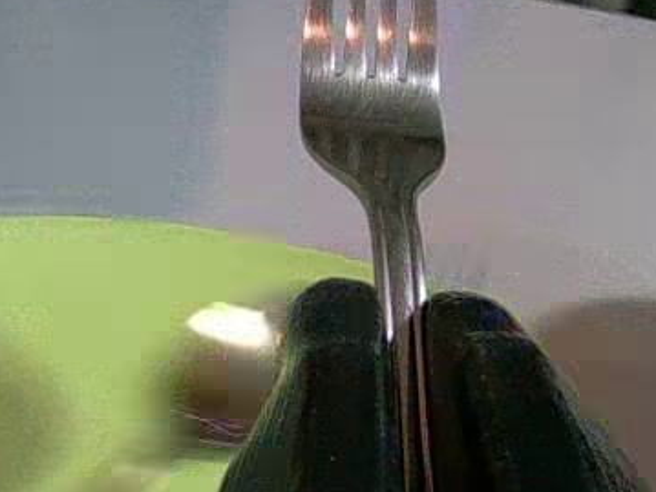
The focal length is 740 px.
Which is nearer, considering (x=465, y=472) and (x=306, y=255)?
(x=465, y=472)

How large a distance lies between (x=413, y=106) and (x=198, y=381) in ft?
0.308

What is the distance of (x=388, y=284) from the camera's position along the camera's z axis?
0.345 feet

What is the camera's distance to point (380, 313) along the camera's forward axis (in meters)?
0.092

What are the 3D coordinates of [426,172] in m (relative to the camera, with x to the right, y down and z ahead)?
(0.016, -0.012, 0.122)

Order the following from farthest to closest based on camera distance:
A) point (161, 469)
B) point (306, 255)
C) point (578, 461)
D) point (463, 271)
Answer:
point (463, 271) → point (306, 255) → point (161, 469) → point (578, 461)

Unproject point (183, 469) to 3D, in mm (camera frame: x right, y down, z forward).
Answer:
(-32, 50, 165)

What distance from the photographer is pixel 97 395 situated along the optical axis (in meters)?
0.178

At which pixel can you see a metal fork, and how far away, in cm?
[375,70], 13.3 cm

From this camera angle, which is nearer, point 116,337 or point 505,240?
point 116,337

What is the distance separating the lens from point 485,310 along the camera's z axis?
9.0 cm

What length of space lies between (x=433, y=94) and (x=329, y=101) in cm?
1.9

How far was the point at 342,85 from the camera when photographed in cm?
13.0

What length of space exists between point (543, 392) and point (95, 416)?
13.0 cm

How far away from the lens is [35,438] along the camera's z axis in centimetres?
16.6

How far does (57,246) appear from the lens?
0.698 feet

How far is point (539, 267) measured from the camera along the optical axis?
274 millimetres

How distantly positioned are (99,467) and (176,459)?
0.054 ft
